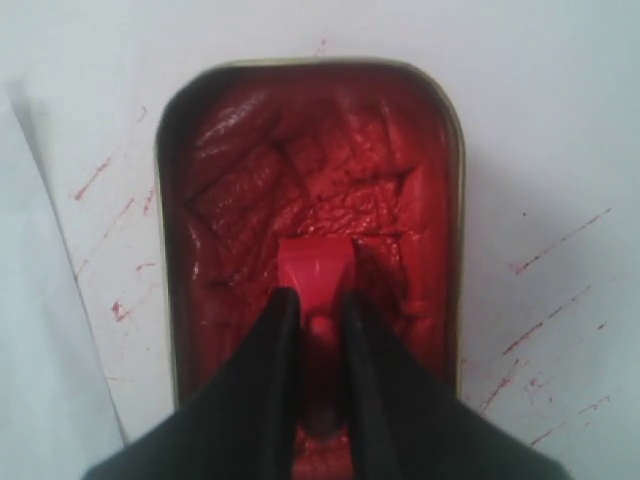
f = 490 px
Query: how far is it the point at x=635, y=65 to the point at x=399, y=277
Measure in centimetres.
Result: 11.1 cm
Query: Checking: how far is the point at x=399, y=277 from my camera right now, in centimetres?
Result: 12.6 cm
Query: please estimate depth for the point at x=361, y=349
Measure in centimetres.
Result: 9.0 cm
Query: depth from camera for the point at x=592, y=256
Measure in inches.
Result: 6.8 in
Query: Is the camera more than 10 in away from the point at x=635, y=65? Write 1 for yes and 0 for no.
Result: 0
